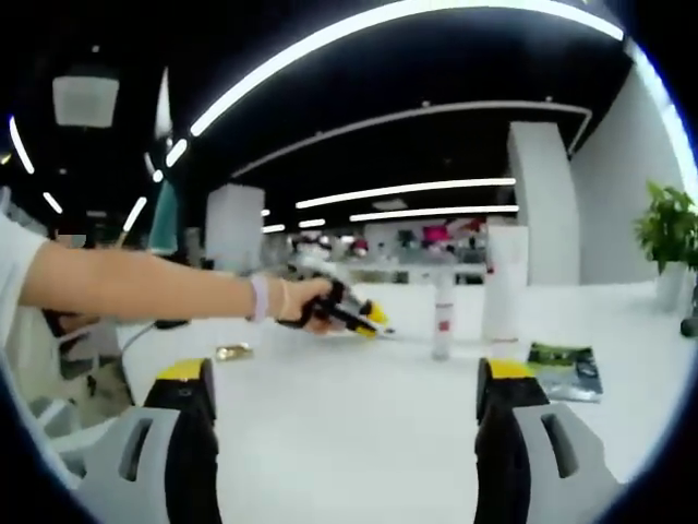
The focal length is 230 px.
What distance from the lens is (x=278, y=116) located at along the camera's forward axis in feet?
9.05

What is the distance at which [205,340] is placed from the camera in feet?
1.21

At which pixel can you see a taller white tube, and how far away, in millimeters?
[503, 289], 254 millimeters

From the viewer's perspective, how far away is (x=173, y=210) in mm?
723

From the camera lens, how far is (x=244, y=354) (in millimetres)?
328

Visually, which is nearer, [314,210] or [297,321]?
[297,321]

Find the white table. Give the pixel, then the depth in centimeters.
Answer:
(360, 426), 17.2 centimeters

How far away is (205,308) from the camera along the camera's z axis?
0.849ft

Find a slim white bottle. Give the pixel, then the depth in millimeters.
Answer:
(442, 317), 295 millimeters

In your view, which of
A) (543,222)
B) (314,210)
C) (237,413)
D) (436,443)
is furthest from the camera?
(314,210)

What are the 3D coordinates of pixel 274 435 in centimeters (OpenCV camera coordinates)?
(-6.3, 15.1, 15.3)

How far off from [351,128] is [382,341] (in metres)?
3.12

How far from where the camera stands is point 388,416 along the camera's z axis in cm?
18.4

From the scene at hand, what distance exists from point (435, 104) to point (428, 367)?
9.421 ft

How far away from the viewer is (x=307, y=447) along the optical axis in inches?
5.58

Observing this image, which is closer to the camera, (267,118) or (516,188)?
(516,188)

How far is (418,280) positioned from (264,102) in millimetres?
3002

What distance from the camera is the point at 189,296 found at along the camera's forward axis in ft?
0.79

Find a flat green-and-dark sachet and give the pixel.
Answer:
(565, 369)

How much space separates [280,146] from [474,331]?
3.99 meters

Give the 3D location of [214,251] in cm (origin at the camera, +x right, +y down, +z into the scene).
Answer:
(-273.1, -20.1, 421.7)
